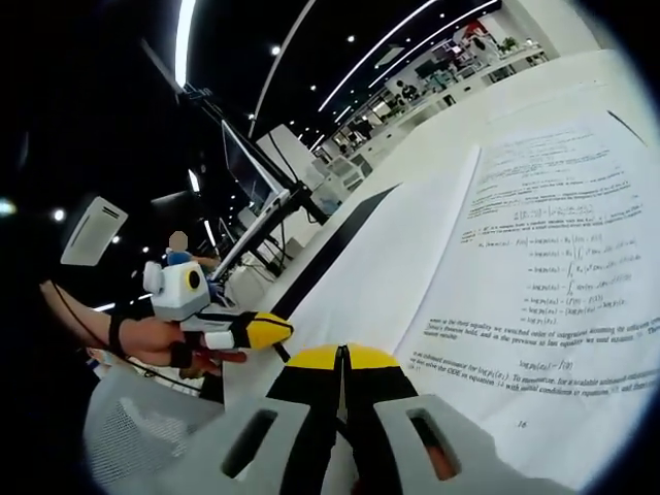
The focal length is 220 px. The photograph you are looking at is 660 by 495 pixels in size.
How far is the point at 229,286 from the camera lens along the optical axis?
1704 millimetres

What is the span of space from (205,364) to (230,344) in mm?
82

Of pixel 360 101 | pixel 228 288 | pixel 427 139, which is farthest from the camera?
pixel 360 101

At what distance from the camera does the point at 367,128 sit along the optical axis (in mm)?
4380

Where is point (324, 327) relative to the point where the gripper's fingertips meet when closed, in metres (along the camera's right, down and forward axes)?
(-0.017, 0.005, 0.060)

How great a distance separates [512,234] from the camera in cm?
9.6

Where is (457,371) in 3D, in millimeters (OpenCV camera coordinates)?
(49, 49, 71)

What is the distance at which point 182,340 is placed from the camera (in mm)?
193

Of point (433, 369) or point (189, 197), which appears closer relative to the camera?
point (433, 369)

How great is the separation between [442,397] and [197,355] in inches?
10.81

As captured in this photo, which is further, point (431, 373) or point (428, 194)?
point (428, 194)

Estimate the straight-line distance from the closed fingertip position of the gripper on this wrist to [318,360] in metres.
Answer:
0.040

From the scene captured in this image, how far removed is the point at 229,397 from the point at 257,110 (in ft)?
14.114

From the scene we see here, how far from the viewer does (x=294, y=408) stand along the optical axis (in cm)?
5.4

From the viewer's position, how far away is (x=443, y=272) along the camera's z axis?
0.404ft

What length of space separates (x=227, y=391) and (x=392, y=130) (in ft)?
9.269

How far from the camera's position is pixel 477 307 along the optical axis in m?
0.086

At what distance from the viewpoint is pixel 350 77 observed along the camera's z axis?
4149mm

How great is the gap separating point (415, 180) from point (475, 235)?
8.36 inches

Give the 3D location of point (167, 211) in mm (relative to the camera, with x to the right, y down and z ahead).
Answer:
(-1285, -307, 1248)

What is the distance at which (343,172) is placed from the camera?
124.54 inches

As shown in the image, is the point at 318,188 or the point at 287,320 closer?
the point at 287,320

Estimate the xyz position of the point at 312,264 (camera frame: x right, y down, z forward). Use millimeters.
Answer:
(-44, 21, 377)

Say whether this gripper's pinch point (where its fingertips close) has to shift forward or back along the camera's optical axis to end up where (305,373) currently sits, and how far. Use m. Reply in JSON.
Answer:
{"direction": "back", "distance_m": 0.047}

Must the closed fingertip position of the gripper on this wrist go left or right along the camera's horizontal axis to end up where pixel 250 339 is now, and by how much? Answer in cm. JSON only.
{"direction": "left", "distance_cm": 9.8}

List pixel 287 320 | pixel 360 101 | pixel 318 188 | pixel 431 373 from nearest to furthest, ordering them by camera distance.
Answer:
pixel 431 373 → pixel 287 320 → pixel 318 188 → pixel 360 101

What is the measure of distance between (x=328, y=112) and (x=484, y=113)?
5.477 meters
